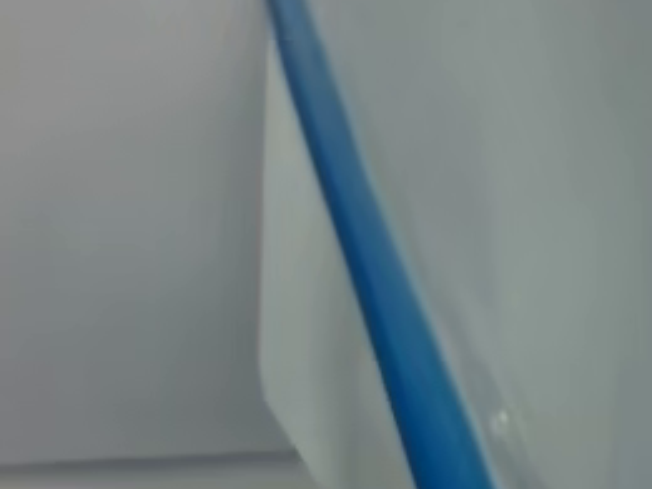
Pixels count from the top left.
**Is the surface at x=111, y=387 less than 500 millimeters from the camera?
Options: No | Yes**
No

**What is the distance between the camera and the surface at x=116, y=254?
Options: 521 millimeters | 304 millimeters | 893 millimeters**
893 millimeters

**Tell me how far into the scene the surface at x=134, y=277 sits, measured from the camera.
Options: 509 millimeters | 286 millimeters | 906 millimeters | 1613 millimeters**
906 millimeters

**How much distance separates the camera from the surface at x=41, y=259?
Options: 96 millimeters | 883 millimeters | 202 millimeters | 422 millimeters**
883 millimeters

**how far away is the surface at x=154, y=249 from the camera in this shot
Options: 898 millimeters | 441 millimeters**
898 millimeters

**Along the viewing direction, how far away is the surface at x=86, y=211?
Options: 872 millimeters | 1702 millimeters**
872 millimeters

